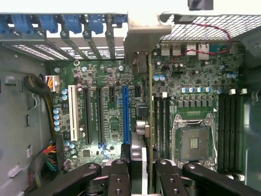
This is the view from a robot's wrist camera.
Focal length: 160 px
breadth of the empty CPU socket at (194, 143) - 5.4 centimeters
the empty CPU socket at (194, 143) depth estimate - 27.4 centimeters
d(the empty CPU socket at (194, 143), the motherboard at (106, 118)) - 15.6 centimeters
